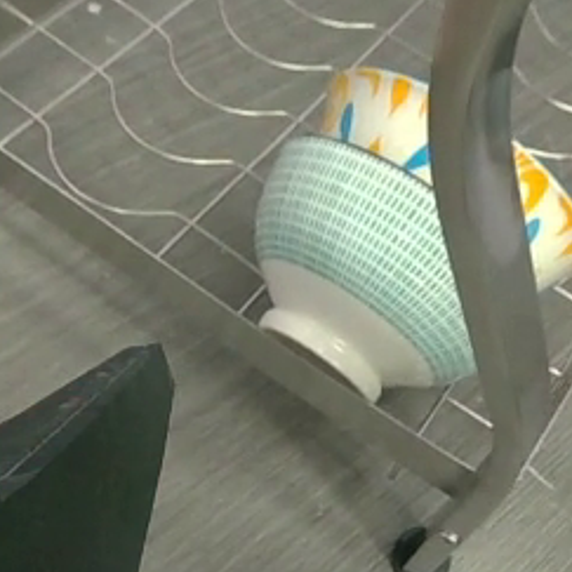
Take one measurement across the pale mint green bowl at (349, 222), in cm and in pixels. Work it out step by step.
Actual size: about 8.8 cm
Edges: (318, 138), (379, 389)
Apparent size = sqrt((379 - 318)^2 + (389 - 138)^2) = 258 px
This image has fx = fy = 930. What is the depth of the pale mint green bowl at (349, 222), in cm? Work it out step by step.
Depth = focal length * actual size / apparent size = 930 * 8.8 / 258 = 31.7 cm
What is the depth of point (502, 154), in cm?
19.0
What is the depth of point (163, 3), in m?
0.500
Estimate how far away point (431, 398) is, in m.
0.411
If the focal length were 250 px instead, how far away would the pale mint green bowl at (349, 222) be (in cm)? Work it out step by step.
Depth = focal length * actual size / apparent size = 250 * 8.8 / 258 = 8.5 cm
